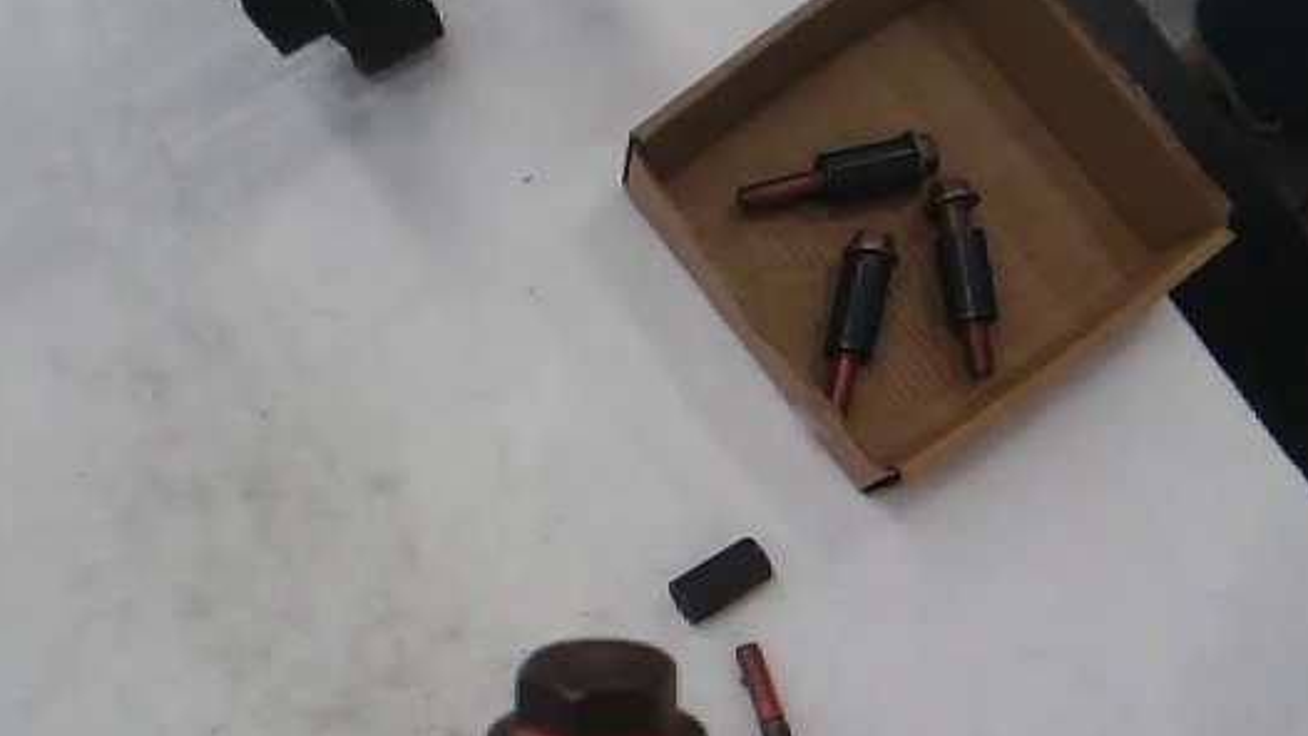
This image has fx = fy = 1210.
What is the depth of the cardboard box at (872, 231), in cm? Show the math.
Physical size ≈ 16.6 cm
Edge pixels: (738, 334), (1105, 56)
Size in the image = √((1105 − 738)² + (334 − 56)²) = 460 px
Distance from the camera = focal length × physical size ÷ size in the image = 1210 × 16.6 ÷ 460 = 43.7 cm
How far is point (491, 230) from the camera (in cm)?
45.5
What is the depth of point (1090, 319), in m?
0.45
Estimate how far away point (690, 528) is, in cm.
44.2
